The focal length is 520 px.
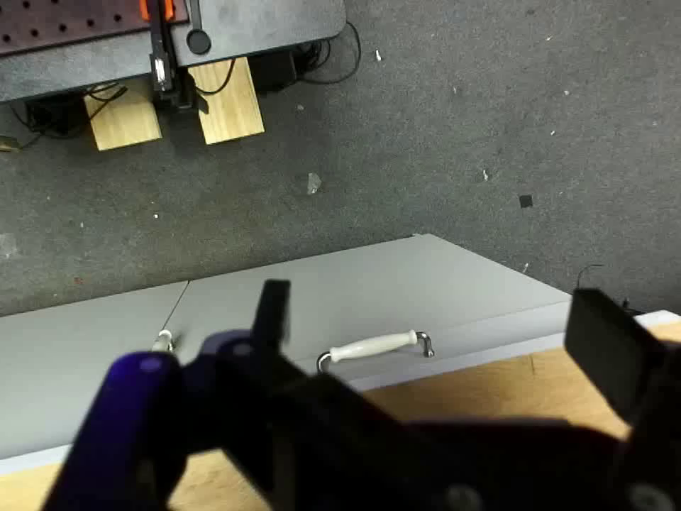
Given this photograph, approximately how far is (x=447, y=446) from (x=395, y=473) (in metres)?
0.016

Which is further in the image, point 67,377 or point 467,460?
point 67,377

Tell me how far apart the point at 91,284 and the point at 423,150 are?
0.784 meters

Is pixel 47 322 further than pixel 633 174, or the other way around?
pixel 633 174

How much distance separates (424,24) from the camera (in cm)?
112.7

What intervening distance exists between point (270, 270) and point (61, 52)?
655mm

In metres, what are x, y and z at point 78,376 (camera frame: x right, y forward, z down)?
(-0.336, 0.654, 0.155)

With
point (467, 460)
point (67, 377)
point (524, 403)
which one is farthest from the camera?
point (67, 377)

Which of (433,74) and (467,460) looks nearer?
(467,460)

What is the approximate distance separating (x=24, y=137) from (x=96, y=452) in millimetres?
1164

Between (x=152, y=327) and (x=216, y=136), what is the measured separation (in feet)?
1.386

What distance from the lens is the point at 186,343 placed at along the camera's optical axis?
27.22 inches

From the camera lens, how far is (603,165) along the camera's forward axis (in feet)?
4.047

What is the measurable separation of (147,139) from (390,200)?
1.737ft

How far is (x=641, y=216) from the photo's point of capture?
4.145ft

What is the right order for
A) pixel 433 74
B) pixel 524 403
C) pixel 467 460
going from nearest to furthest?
pixel 467 460, pixel 524 403, pixel 433 74

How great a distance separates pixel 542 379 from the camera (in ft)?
1.560

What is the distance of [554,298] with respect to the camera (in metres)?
0.611

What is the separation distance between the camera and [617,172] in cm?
124.0

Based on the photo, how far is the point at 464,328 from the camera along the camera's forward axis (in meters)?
0.563

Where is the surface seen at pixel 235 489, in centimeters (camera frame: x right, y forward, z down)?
(-9.9, 48.6, 22.0)

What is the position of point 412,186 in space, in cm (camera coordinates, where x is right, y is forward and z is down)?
(16.1, 117.8, -15.5)

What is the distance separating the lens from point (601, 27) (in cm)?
118.8
